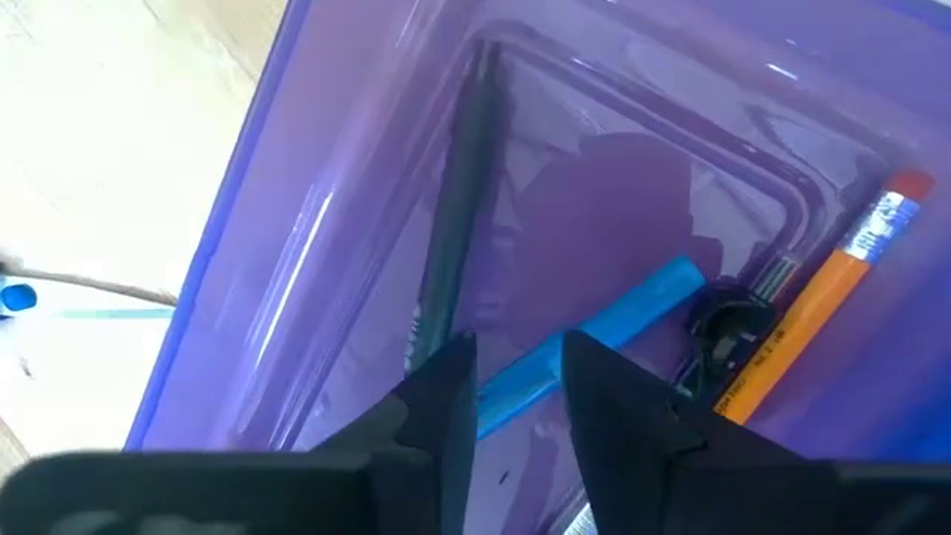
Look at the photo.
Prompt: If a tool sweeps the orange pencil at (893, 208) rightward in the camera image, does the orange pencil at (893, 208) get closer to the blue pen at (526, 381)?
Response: No.

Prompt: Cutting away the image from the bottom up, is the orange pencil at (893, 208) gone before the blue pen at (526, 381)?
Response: No.

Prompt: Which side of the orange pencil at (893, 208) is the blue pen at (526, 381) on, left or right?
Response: Left.

